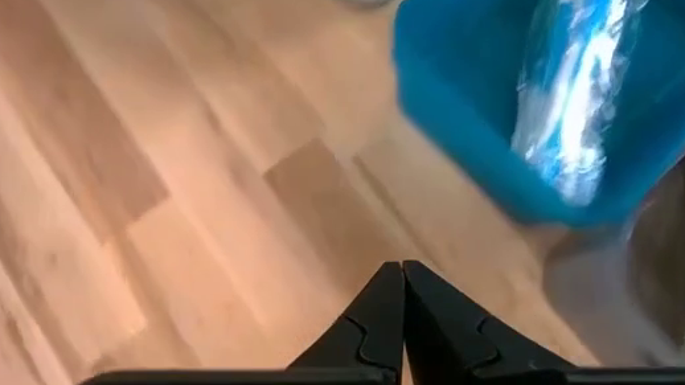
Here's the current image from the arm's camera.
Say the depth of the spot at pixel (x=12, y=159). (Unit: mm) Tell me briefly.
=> Approximately 237mm.
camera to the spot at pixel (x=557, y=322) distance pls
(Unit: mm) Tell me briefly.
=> About 214mm from the camera.
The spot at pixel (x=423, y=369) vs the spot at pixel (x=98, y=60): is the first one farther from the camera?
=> no
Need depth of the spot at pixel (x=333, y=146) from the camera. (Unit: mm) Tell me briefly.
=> I'd estimate 238mm.
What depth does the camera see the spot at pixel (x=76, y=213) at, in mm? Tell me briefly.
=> Estimated at 230mm.
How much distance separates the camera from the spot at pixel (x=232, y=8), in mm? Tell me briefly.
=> Somewhere near 259mm.
